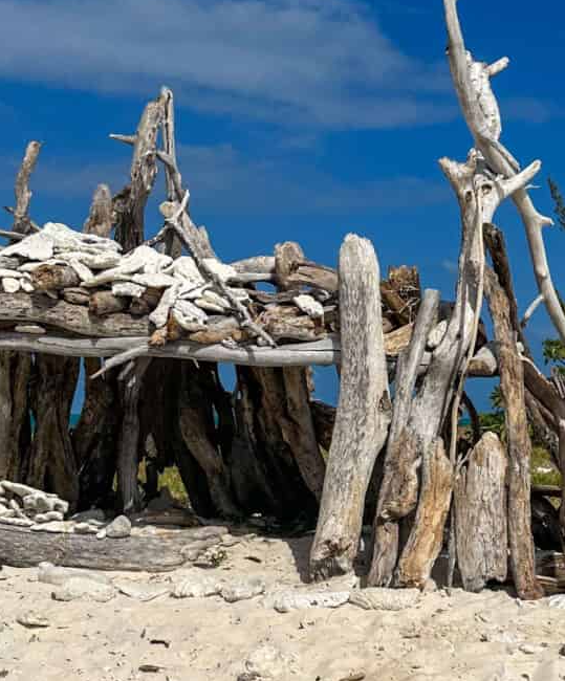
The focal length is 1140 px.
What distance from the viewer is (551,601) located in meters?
7.26

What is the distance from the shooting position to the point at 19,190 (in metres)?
10.7

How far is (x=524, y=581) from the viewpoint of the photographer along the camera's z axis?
7534mm

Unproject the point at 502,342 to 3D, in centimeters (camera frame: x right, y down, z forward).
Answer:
(162, 1, 843)

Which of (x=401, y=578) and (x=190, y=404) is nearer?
(x=401, y=578)

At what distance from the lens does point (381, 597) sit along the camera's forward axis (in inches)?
289

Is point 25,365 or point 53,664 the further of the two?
point 25,365

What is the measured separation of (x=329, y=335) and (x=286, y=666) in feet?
10.0

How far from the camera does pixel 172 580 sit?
803cm

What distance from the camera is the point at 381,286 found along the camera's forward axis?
28.7ft

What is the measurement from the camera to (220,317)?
8867 millimetres

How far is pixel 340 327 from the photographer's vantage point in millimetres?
8612

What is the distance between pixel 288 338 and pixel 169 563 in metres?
1.93

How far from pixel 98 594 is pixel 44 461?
2.79 m

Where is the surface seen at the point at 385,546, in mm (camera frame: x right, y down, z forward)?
(712, 1426, 7812)

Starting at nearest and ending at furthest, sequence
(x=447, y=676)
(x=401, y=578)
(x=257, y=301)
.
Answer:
(x=447, y=676)
(x=401, y=578)
(x=257, y=301)

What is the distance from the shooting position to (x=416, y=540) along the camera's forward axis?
7.74 m

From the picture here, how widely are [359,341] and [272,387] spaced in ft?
4.43

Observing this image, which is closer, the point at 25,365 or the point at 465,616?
the point at 465,616

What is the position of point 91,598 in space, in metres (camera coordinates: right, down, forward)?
(-1.31, 1.76, 7.71)

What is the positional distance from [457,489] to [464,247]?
5.84ft

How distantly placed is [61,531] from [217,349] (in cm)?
197

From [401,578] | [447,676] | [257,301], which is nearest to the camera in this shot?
[447,676]
